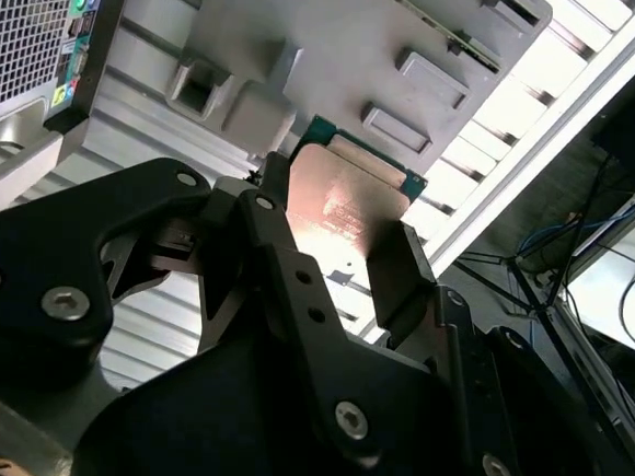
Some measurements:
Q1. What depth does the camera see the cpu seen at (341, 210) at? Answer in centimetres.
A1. 14.7 cm.

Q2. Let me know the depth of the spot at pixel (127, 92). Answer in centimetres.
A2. 34.5 cm.

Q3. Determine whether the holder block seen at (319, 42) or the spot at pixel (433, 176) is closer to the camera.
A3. The holder block seen at (319, 42).

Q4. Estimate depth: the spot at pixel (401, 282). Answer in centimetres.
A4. 13.5 cm.

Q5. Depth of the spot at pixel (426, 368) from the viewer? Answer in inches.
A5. 3.7 in.

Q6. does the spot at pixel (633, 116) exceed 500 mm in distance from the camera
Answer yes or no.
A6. Yes.

